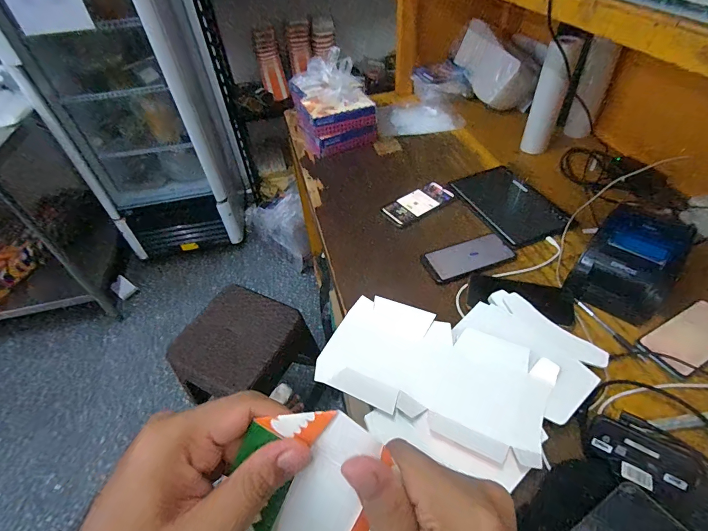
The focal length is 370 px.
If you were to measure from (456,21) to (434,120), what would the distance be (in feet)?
1.002

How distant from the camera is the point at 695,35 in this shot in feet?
1.231

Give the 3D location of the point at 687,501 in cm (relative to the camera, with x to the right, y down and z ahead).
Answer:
(35.7, 25.3, 39.2)

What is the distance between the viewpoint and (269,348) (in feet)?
3.150

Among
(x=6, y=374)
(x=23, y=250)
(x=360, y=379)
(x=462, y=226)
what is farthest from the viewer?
(x=23, y=250)

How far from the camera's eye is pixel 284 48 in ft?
5.171

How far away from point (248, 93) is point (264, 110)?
3.96 inches

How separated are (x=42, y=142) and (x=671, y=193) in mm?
1902

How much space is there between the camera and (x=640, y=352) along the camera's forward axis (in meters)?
0.548

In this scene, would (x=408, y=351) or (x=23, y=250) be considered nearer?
(x=408, y=351)

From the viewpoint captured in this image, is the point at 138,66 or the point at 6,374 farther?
the point at 6,374

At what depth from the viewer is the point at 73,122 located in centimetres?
134.8

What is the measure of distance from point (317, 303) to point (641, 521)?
1.290 m

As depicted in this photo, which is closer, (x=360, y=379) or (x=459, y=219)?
(x=360, y=379)

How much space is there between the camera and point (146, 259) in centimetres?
174.5

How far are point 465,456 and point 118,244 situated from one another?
5.823 ft

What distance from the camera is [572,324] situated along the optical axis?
0.593m

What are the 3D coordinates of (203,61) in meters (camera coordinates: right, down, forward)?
(-0.721, -0.980, 1.755)

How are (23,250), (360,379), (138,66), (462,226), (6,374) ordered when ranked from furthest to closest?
(23,250)
(6,374)
(138,66)
(462,226)
(360,379)

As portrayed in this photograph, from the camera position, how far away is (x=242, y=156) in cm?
176.5

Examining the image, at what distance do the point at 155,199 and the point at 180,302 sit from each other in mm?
488

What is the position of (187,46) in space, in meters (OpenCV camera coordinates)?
(-0.758, -0.995, 1.662)

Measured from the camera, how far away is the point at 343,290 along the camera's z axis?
0.666 meters
